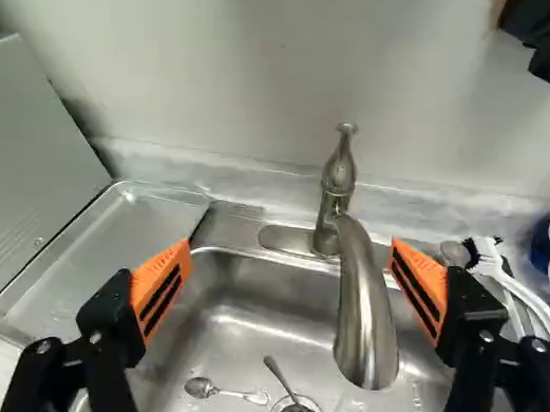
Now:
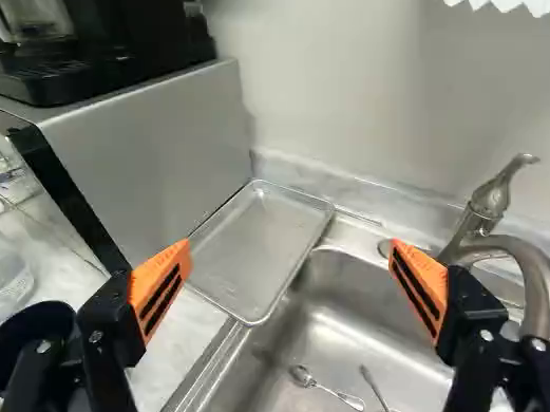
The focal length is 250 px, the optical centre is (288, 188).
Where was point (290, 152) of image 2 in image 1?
[152, 143]
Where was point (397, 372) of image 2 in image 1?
[299, 353]
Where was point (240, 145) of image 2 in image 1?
[77, 142]
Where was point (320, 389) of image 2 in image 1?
[222, 395]
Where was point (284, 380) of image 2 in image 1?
[181, 398]
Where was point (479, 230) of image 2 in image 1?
[336, 208]
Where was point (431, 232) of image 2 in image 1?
[314, 212]
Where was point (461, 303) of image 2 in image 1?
on the gripper
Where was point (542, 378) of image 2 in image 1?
on the gripper
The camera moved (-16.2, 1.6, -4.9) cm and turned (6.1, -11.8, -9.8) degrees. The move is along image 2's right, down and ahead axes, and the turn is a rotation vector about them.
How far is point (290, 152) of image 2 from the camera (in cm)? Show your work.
Same point in image 1: (152, 143)
Lens distortion: small
Corrected for the turn = (152, 143) rotated by (-6.1, 11.8, 9.8) degrees = (220, 156)
Shift in x = 220 - 290 = -70 px
Pixels from centre = 220 - 288 = -68 px
Depth = (focal length * move right - pixels from centre * move ahead) / shift = (250 * (-16.2) - (-68) * (-4.9)) / (-70) = (-4050 - 333.2) / (-70) = -4383.2 / (-70) = 62.6 cm
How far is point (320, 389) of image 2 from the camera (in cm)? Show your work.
Same point in image 1: (222, 395)
Lens distortion: small
Corrected for the turn = (222, 395) rotated by (-6.1, 11.8, 9.8) degrees = (233, 421)
Shift in x = 233 - 320 = -87 px
Pixels from centre = 233 - 288 = -55 px
Depth = (focal length * move right - pixels from centre * move ahead) / shift = (250 * (-16.2) - (-55) * (-4.9)) / (-87) = (-4050 - 269.5) / (-87) = -4319.5 / (-87) = 49.6 cm
